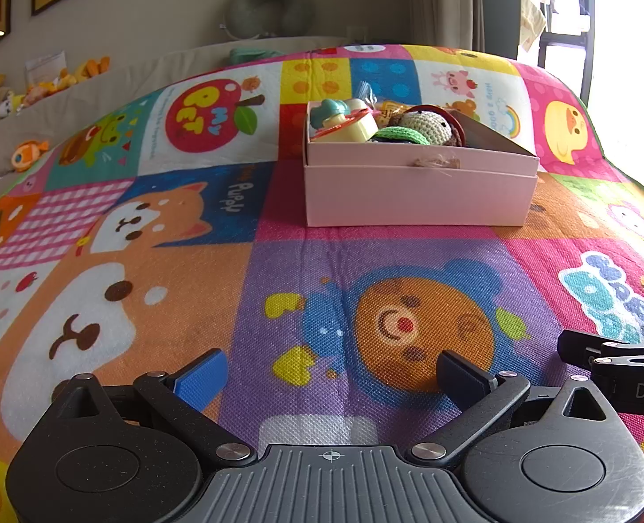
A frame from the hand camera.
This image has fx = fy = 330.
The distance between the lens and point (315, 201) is 24.8cm.
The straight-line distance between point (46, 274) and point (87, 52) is 144.2cm.
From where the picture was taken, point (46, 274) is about 23.5cm away.
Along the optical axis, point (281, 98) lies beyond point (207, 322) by 23.7cm.
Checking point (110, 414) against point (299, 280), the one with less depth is point (110, 414).
